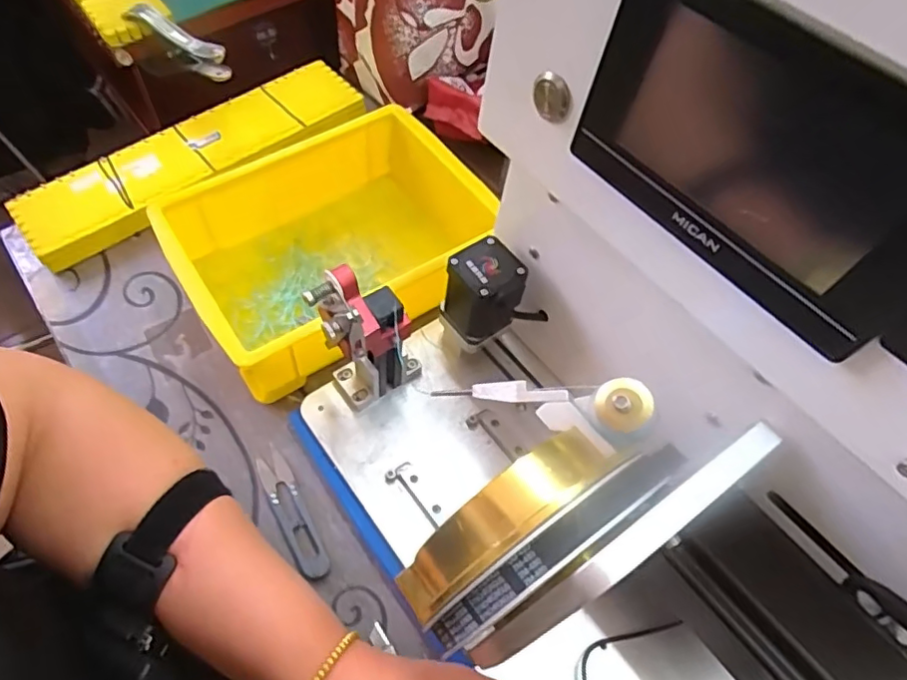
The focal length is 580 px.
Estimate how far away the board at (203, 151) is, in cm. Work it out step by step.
Edge pixels: (26, 241), (346, 81)
Physical span ≈ 36.1 cm
Span in pixels = √((346 - 26)² + (241 - 81)²) = 358 px
Depth = focal length · physical span / span in pixels = 580 · 36.1 / 358 = 58.5 cm
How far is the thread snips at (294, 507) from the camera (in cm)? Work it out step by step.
Edge pixels: (270, 447), (326, 577)
Physical span ≈ 10.1 cm
Span in pixels = √((326 - 270)² + (577 - 447)²) = 142 px
Depth = focal length · physical span / span in pixels = 580 · 10.1 / 142 = 41.3 cm
